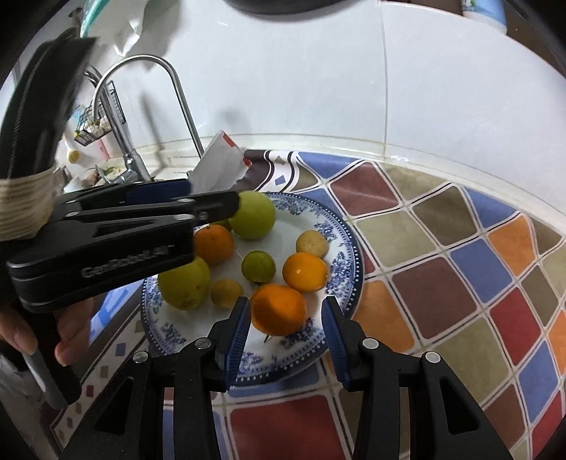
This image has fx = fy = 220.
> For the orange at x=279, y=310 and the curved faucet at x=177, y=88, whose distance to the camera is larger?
the curved faucet
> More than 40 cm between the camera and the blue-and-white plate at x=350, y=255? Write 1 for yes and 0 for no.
0
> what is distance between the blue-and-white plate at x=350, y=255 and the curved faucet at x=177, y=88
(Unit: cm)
27.3 cm
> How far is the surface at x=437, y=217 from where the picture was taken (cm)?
20.8 cm
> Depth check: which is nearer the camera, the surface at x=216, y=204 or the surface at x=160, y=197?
the surface at x=216, y=204
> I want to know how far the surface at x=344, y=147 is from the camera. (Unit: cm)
25.9 cm
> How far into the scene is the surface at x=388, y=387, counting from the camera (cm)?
4.8 cm
